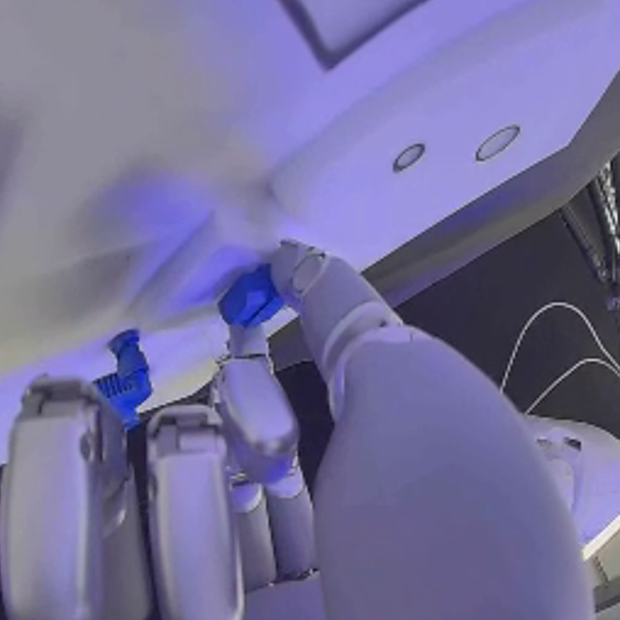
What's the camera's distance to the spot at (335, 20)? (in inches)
1.5 in

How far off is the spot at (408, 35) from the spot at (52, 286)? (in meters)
0.109 m

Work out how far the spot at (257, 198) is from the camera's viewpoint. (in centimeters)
10.7 cm

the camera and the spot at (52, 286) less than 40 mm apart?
no

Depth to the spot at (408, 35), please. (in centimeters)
7.2 cm

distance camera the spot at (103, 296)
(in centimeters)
10.3 cm

